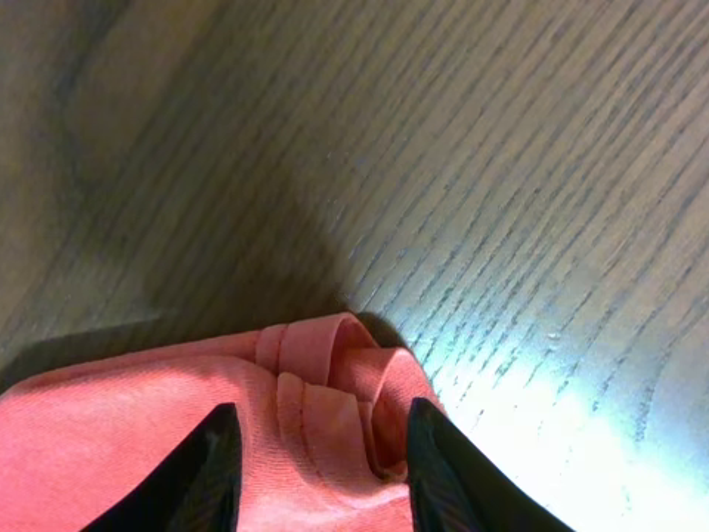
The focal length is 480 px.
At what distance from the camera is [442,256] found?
12.1 cm

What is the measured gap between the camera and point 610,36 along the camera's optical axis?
0.373ft

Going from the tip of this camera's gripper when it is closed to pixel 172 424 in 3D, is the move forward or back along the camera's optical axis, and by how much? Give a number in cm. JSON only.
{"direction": "forward", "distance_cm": 1.8}

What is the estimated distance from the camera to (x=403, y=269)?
0.12 meters

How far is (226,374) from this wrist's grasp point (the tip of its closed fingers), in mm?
27

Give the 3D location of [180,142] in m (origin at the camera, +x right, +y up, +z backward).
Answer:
(-0.041, 0.029, -0.111)

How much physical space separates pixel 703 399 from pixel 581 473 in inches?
1.48

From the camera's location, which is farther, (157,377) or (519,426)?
(519,426)

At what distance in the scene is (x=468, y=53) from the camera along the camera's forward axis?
112 millimetres

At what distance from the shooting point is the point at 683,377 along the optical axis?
13.2 cm

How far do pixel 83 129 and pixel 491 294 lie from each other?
10.8 centimetres

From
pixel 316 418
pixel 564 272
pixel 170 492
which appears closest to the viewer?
pixel 170 492

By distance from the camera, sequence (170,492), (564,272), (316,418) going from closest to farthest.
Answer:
(170,492), (316,418), (564,272)

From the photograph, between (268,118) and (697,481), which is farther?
(697,481)

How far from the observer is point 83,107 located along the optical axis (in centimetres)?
10.8

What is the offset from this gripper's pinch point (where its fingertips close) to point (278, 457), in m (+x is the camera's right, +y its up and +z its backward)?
(-0.010, -0.007, -0.009)

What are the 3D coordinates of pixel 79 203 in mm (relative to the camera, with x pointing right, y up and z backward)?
(-67, 15, -112)

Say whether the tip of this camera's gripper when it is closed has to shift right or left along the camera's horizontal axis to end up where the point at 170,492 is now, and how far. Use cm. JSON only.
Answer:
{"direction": "left", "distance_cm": 1.6}

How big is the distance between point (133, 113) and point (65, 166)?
0.02 metres

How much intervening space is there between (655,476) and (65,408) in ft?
0.52

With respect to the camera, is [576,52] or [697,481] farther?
[697,481]

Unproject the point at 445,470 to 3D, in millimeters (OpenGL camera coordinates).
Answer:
(13, -29, -69)

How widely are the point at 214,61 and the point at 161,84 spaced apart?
14 millimetres

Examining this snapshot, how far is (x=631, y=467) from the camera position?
0.14 metres

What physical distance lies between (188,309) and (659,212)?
0.12 meters

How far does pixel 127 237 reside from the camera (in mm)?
115

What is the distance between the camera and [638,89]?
0.12 metres
